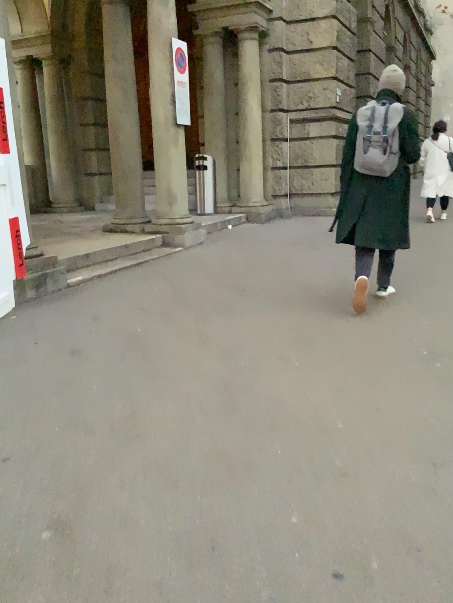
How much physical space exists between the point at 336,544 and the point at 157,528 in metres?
0.57

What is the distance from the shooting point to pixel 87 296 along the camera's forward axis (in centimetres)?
484

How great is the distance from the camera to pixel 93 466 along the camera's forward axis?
225 centimetres

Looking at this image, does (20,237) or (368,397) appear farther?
(20,237)

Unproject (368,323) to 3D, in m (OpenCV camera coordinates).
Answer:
(1.01, 0.15, 4.04)

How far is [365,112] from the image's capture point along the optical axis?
4.06 metres

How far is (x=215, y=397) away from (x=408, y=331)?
165 centimetres

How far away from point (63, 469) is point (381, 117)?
3.19 metres

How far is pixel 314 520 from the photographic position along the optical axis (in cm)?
191

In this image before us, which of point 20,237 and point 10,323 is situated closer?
point 10,323

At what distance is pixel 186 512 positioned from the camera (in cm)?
196

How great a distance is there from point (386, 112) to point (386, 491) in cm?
289

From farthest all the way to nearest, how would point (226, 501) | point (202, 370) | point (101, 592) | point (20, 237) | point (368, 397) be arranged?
point (20, 237) > point (202, 370) > point (368, 397) > point (226, 501) > point (101, 592)

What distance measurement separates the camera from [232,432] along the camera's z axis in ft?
8.24

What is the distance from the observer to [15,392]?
2.97 meters

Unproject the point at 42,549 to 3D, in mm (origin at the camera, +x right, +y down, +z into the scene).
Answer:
(-570, 768, 1783)

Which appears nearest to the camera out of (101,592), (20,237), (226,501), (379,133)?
(101,592)

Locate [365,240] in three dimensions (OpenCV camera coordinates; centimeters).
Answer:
(103, -45, 419)

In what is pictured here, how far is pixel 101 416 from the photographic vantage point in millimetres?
2679

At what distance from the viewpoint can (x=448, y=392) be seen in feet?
9.49

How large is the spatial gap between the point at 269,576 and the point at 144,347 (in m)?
2.10

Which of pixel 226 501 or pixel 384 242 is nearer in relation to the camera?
pixel 226 501

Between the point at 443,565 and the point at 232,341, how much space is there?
2.13m
